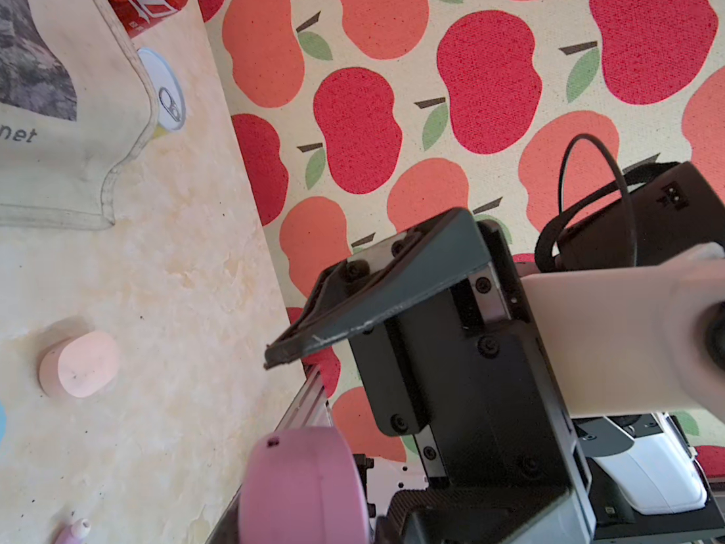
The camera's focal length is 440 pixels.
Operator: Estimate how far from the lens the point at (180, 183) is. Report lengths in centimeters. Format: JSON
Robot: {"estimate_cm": 51.8}
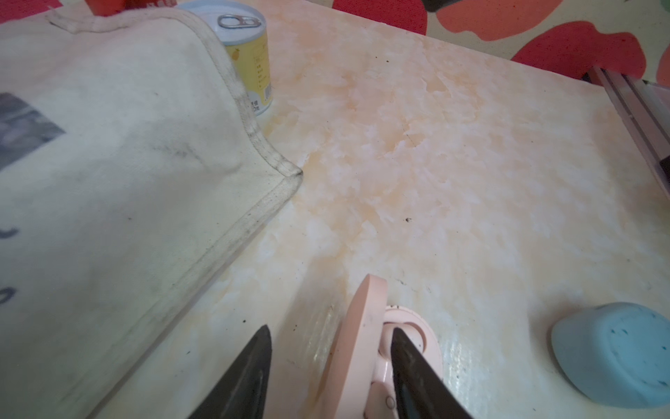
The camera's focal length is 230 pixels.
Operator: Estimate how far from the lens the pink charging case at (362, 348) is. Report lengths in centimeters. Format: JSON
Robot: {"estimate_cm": 8.1}
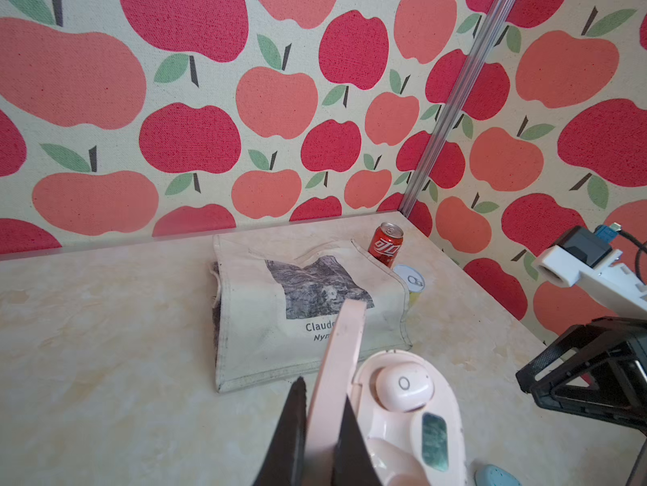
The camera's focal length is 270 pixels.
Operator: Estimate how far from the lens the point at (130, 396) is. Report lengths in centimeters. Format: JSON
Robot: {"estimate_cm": 35.5}
